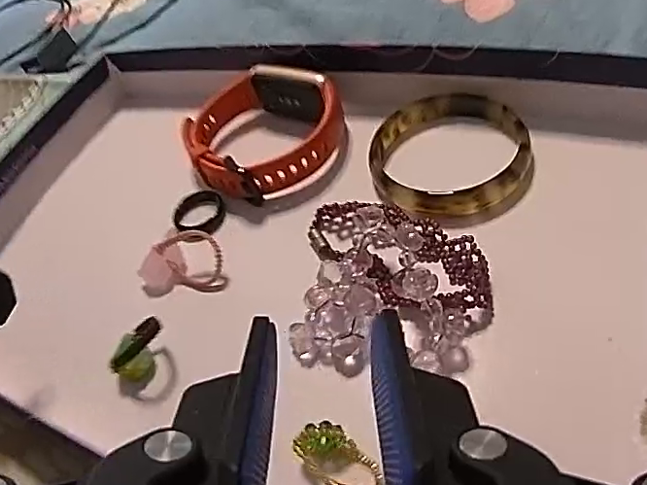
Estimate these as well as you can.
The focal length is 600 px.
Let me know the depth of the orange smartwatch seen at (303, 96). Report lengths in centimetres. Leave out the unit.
25.3
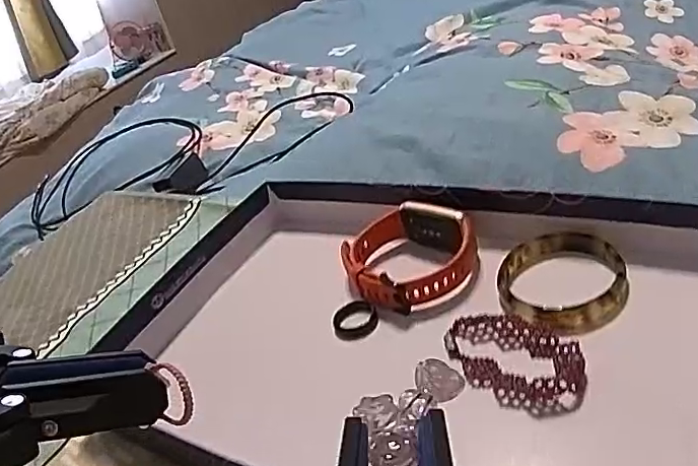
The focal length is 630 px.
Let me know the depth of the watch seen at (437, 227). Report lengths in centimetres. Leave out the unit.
32.7
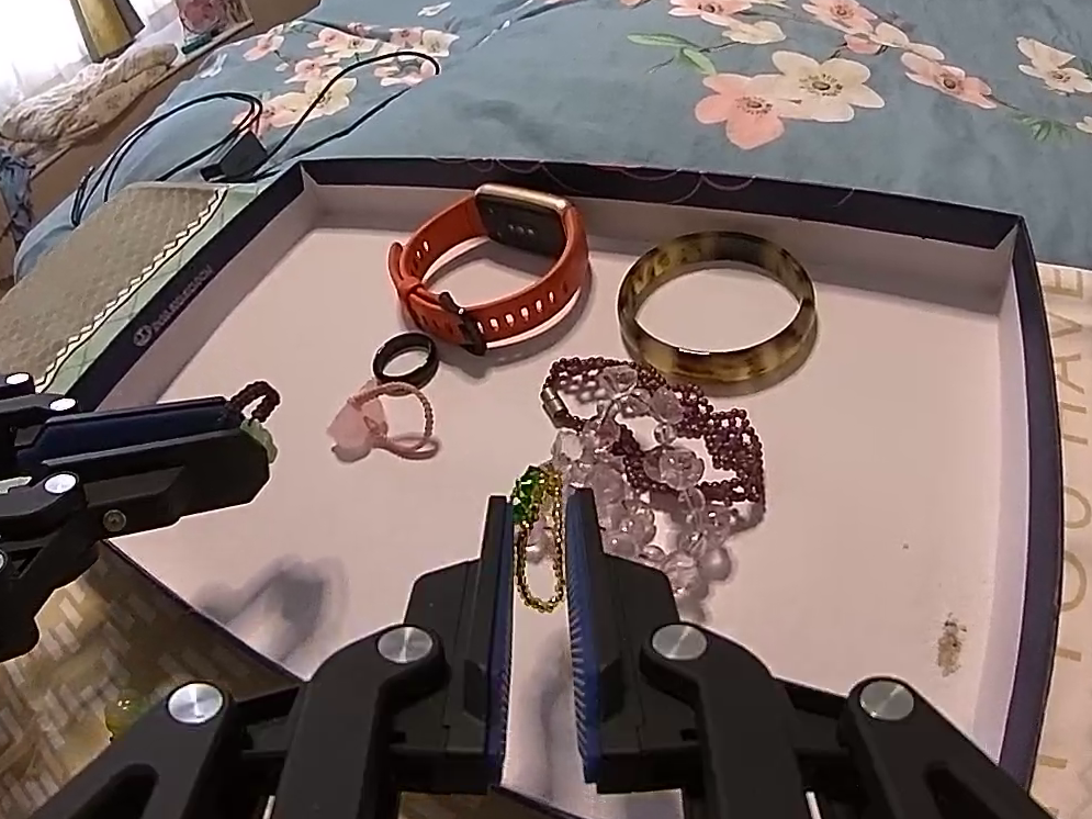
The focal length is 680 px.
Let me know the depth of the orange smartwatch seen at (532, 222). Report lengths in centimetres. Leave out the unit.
23.5
